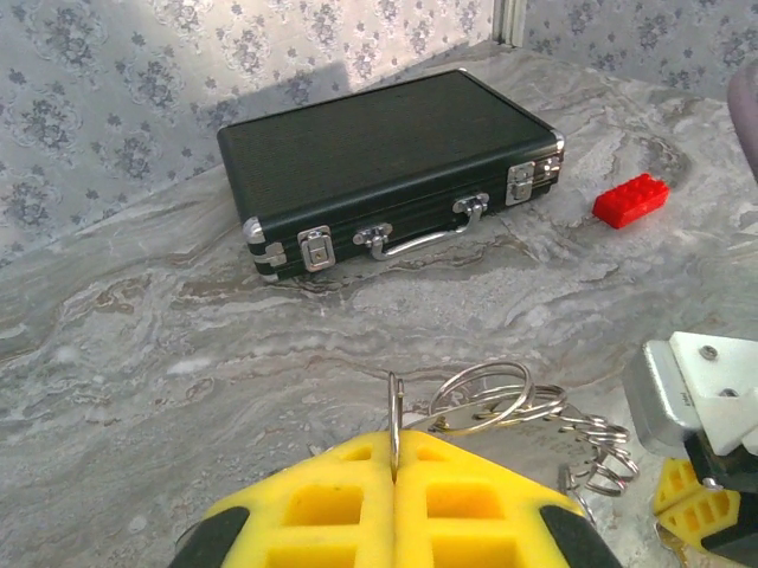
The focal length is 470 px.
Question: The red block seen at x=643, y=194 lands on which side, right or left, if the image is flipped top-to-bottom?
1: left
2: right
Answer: 2

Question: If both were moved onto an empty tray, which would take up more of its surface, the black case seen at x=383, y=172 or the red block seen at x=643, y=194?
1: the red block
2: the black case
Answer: 2

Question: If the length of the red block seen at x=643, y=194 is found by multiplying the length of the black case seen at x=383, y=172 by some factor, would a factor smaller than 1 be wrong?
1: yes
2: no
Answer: 2

